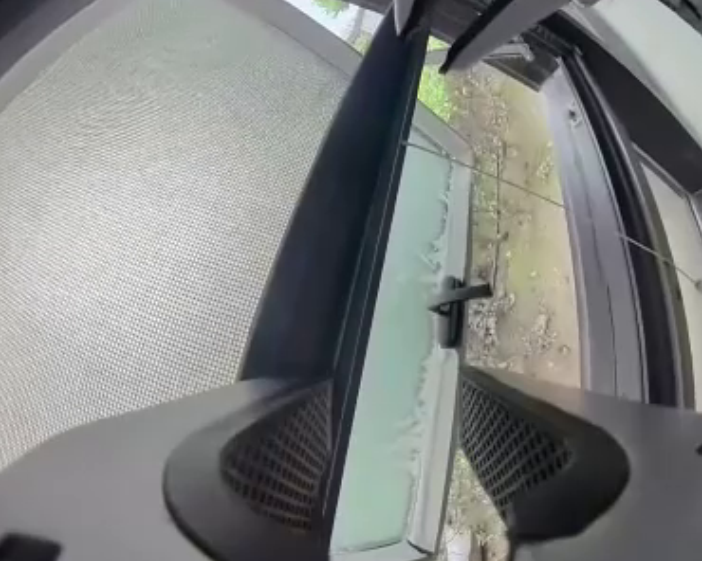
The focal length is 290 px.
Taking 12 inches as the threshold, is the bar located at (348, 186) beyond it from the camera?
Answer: No.
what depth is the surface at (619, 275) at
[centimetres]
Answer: Roughly 21.0 centimetres.
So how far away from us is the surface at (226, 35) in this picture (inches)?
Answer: Roughly 14.1 inches.
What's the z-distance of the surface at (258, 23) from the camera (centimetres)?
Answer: Roughly 39.2 centimetres.
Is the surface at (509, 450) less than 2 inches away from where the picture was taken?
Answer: No.
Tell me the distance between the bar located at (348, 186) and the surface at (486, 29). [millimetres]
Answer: Roughly 136 millimetres.
